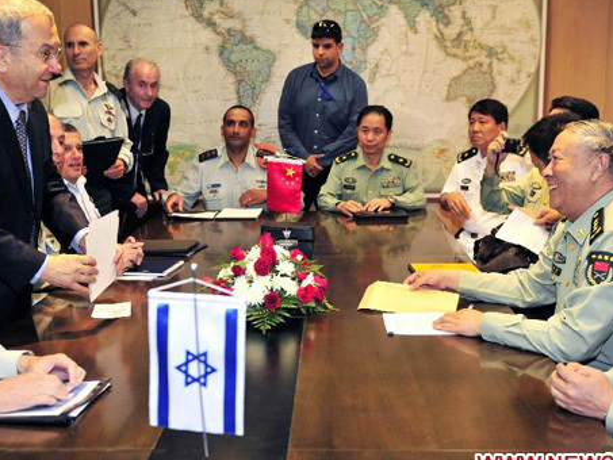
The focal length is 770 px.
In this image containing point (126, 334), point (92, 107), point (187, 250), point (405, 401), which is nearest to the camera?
point (405, 401)

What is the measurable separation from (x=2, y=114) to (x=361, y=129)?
258 centimetres

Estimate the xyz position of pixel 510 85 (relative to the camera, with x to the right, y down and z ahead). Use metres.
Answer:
(1.69, -1.19, 6.37)

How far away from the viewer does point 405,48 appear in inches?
248

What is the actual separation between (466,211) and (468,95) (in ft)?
6.76

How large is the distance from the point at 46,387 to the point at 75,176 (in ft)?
6.60

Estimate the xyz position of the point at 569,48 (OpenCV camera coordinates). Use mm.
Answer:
(2157, -1497, 6330)

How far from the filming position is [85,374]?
6.25ft

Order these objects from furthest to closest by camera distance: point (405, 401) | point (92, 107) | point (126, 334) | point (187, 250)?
point (92, 107), point (187, 250), point (126, 334), point (405, 401)

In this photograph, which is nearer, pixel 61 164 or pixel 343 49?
pixel 61 164

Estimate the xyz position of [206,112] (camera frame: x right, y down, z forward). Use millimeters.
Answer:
(-852, -996, 6482)

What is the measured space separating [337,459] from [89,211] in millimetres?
2448

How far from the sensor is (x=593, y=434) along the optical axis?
1.62 m

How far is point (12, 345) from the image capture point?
6.97 ft

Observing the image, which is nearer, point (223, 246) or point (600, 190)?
point (600, 190)

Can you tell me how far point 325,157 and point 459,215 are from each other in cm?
118

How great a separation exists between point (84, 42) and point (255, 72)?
6.43 ft

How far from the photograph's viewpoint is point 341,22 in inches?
246

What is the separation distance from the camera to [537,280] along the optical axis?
8.77ft

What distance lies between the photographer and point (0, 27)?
2.45m

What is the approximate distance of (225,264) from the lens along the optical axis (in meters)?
2.51

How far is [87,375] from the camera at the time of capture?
191 centimetres

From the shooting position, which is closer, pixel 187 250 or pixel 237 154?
pixel 187 250
